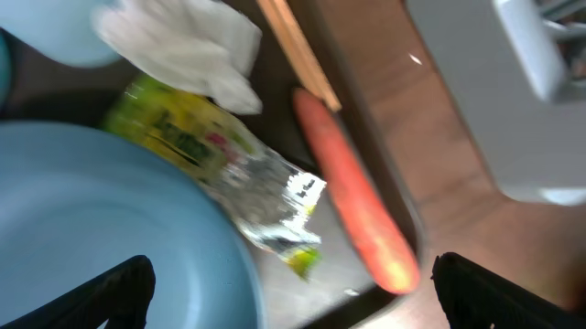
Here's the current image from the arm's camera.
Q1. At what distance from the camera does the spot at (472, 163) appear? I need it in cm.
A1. The spot at (472, 163) sits about 20.8 cm away.

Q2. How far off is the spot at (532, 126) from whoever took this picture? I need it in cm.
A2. Looks like 15.8 cm.

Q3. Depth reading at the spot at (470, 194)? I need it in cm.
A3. 20.8 cm from the camera.

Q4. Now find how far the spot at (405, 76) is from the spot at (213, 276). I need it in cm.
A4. 17.9 cm

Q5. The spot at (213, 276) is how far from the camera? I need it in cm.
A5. Depth: 18.0 cm.

